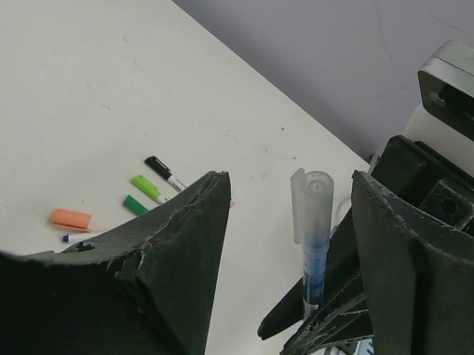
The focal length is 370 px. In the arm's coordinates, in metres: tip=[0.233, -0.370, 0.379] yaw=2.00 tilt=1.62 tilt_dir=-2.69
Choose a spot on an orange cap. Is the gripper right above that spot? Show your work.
Orange cap: at (66, 219)
Spot straight below the gripper: (122, 353)
Gap right in the picture ≈ -0.102 m
Gap up in the picture ≈ 0.115 m
Picture right, in the arm's axes = (cos(yaw), sin(yaw)) = (cos(2.00), sin(2.00)) = (-0.416, 0.909)
Picture up, in the arm's axes = (-sin(yaw), cos(yaw)) = (-0.909, -0.416)
Move = gap right × picture right + gap up × picture up = -0.102 × (-0.416, 0.909) + 0.115 × (-0.909, -0.416) = (-0.062, -0.141) m
Goal = tip + move = (0.233, -0.370) + (-0.062, -0.141) = (0.171, -0.511) m
Length of the move = √((-0.062)² + (-0.141)²) = 0.154 m
Lined up (within 0.02 m)? 0.154 ≥ 0.02, so no
